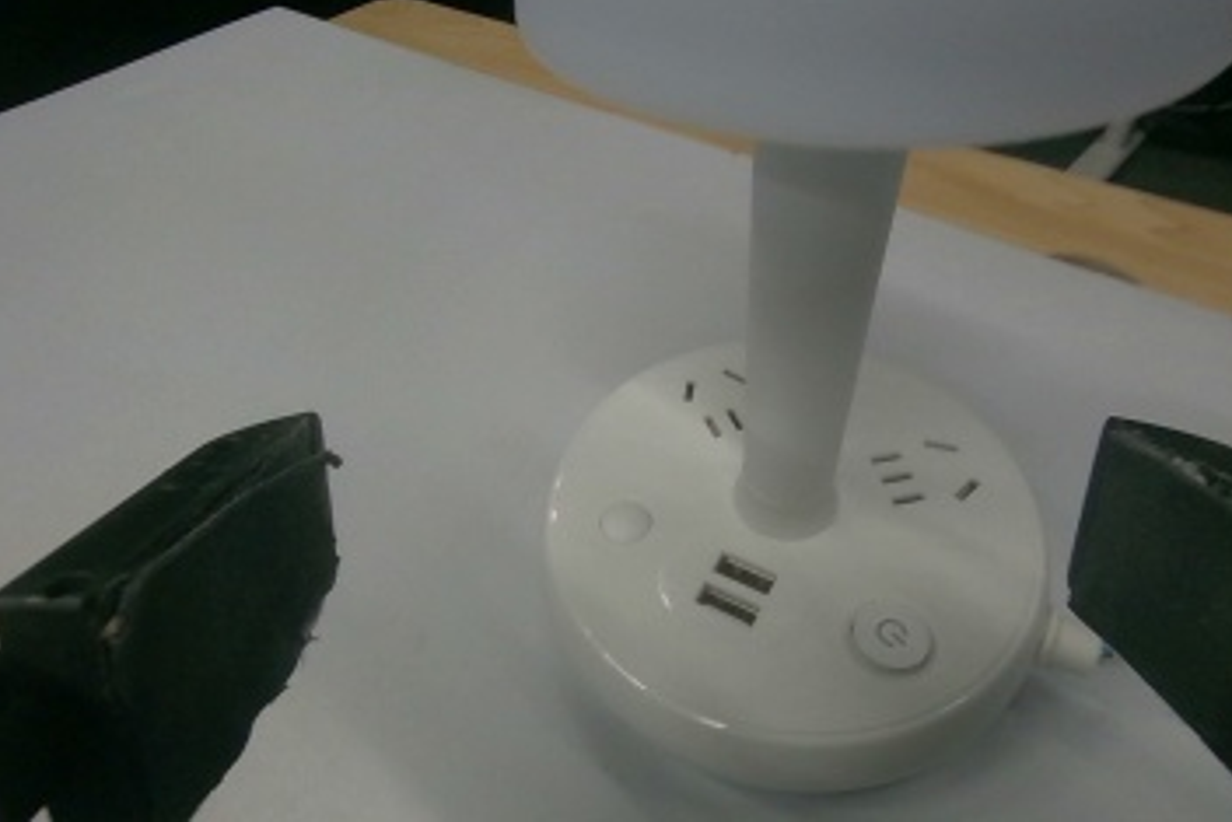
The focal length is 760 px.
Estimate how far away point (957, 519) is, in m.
0.17
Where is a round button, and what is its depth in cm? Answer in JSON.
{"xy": [887, 627], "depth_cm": 15.6}
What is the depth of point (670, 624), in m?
0.16
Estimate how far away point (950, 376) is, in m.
0.25
